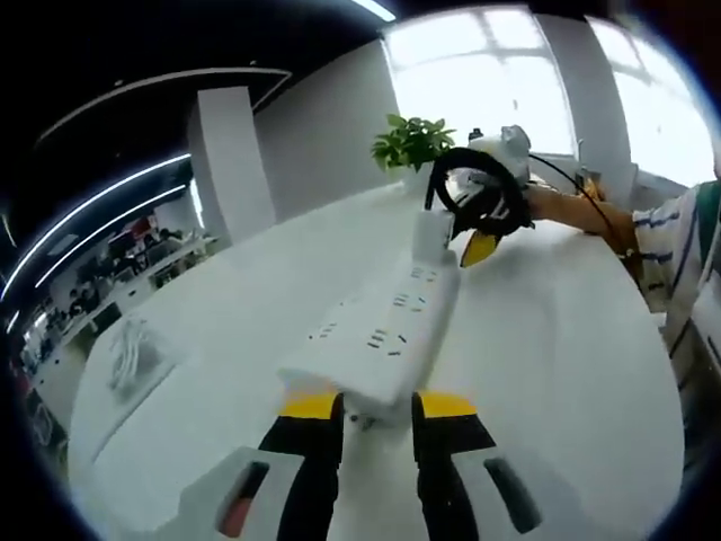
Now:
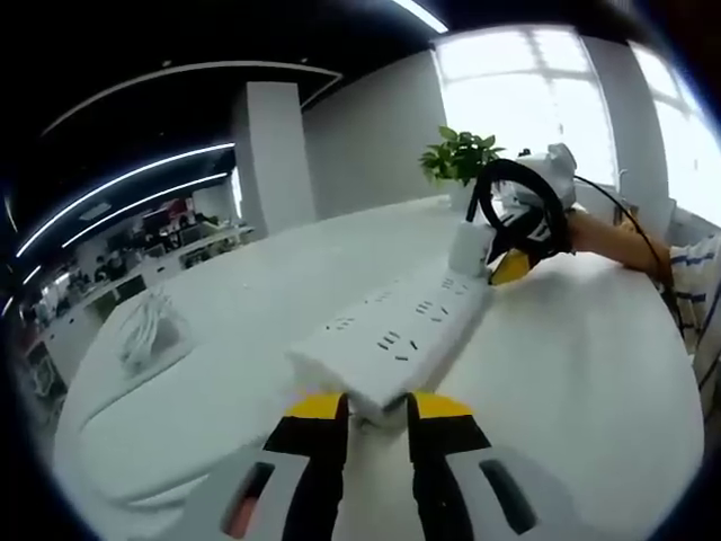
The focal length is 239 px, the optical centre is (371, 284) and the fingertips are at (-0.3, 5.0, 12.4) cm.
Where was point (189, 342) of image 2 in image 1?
[171, 360]
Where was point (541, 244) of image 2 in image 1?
[501, 221]
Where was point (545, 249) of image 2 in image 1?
[507, 226]
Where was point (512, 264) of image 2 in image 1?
[477, 245]
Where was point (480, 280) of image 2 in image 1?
[446, 265]
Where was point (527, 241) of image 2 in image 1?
[489, 221]
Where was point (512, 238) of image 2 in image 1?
[471, 220]
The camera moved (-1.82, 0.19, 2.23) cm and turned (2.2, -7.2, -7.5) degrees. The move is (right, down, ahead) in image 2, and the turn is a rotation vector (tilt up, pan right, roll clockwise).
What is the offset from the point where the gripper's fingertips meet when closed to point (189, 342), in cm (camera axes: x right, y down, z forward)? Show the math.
Match in image 1: (171, 360)
Lens distortion: too large to triangulate
Depth by eye ≈ 22.5 cm
Right of the camera ≈ -22.5 cm
Down from the camera ≈ 7.1 cm
From the fingertips = (right, down, depth) - fingertips = (-22.5, 7.1, 22.5) - (-0.3, 5.0, 12.4) = (-22.2, 2.1, 10.1) cm
If I closed now, would that point be between the fingertips? no
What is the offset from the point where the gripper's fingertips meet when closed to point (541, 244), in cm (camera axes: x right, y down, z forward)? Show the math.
Match in image 1: (501, 221)
Lens distortion: too large to triangulate
Depth by eye ≈ 20.7 cm
Right of the camera ≈ 18.2 cm
Down from the camera ≈ -4.3 cm
From the fingertips = (right, down, depth) - fingertips = (18.2, -4.3, 20.7) - (-0.3, 5.0, 12.4) = (18.5, -9.3, 8.3) cm
If I closed now, would that point be between the fingertips? no
